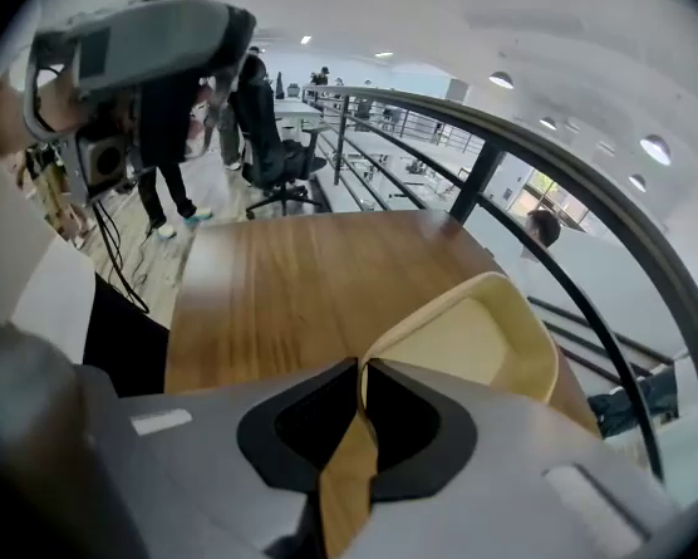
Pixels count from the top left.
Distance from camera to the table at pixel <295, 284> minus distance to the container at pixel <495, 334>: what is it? ~0.120 metres
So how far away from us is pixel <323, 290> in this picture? ~0.264 metres
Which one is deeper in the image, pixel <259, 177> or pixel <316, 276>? pixel <259, 177>
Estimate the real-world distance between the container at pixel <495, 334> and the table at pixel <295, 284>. ~0.246 metres
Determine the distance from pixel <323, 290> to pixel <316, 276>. ~0.026 metres
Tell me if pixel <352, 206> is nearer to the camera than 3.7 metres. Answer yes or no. yes
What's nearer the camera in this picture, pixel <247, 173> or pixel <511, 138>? pixel <511, 138>
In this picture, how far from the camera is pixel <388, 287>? ~0.282 metres
